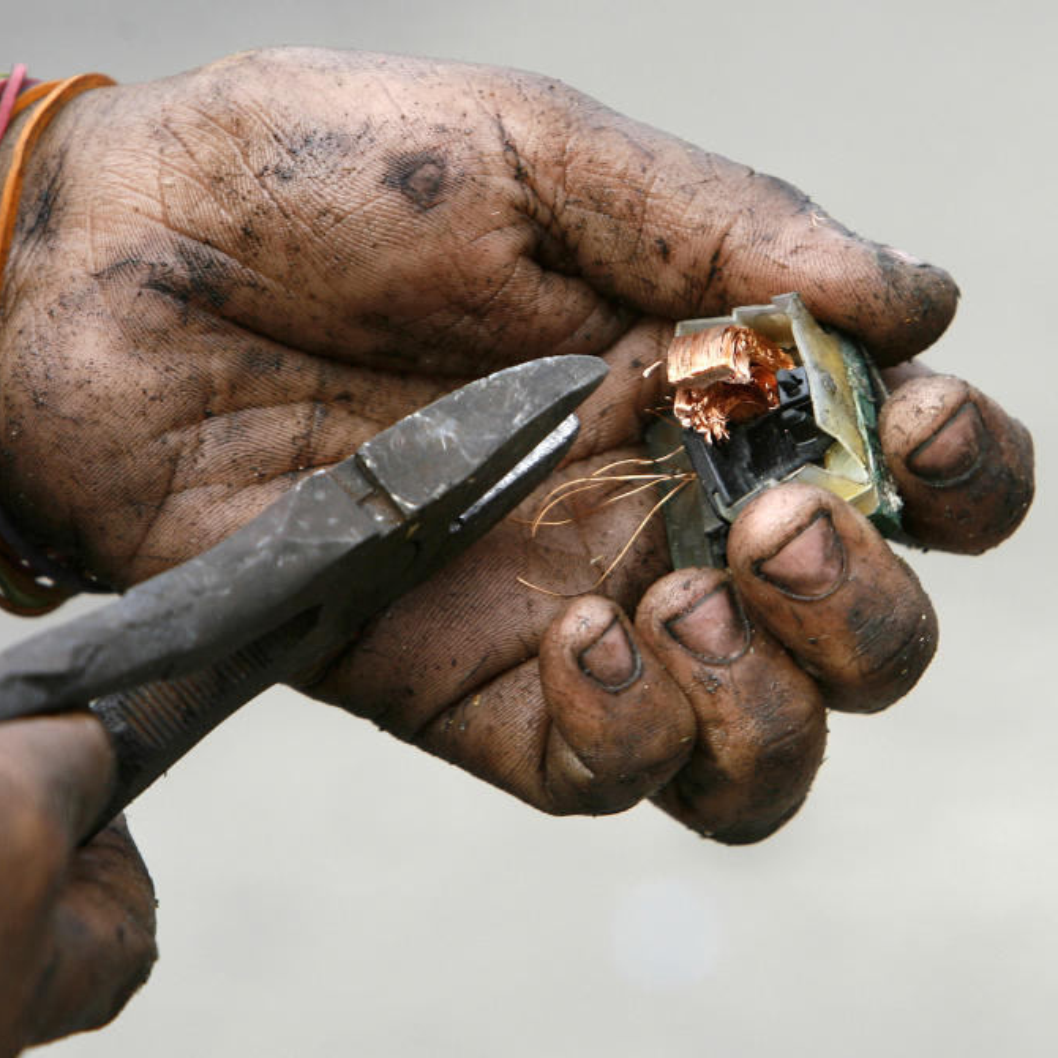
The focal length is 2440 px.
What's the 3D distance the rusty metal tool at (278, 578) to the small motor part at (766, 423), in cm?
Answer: 8.9 cm
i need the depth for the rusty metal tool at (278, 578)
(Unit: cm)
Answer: 31.6 cm
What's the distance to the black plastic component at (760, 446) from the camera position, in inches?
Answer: 14.3 in
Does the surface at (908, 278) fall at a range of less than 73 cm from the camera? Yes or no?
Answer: yes
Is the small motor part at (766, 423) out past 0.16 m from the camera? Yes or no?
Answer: yes
